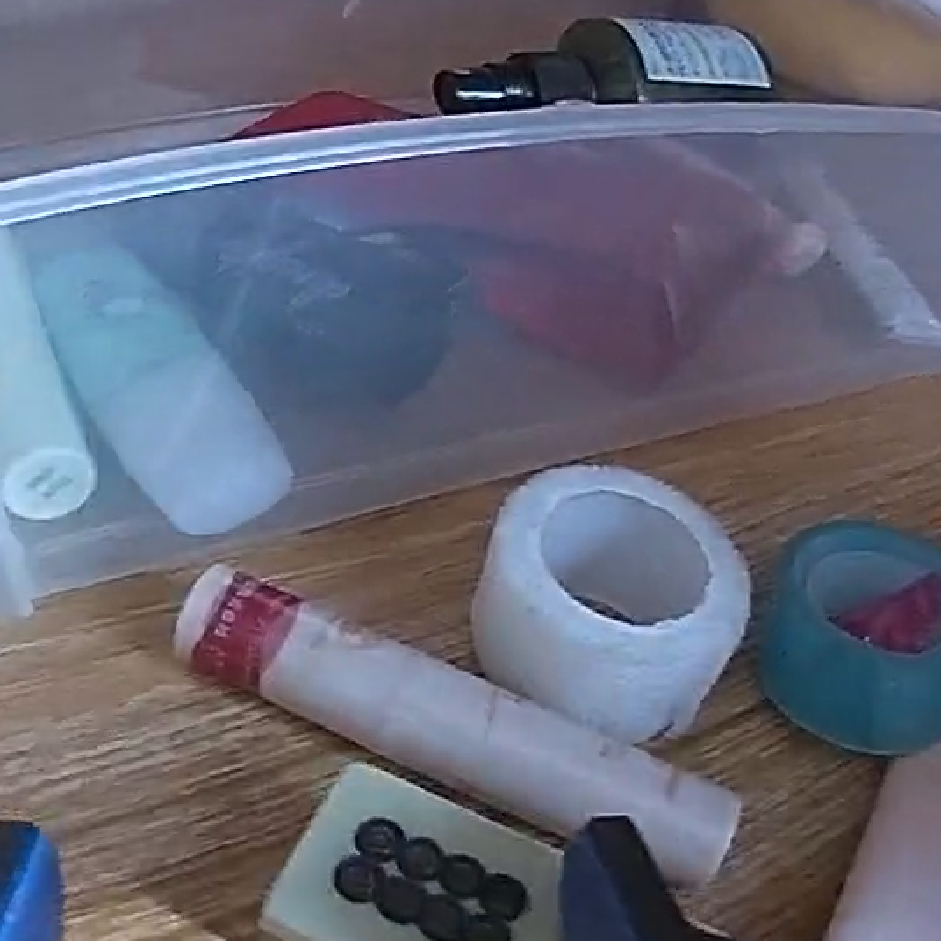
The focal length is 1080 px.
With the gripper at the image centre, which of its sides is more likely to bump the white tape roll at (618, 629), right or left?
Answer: right
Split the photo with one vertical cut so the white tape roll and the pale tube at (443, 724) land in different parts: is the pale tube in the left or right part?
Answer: left
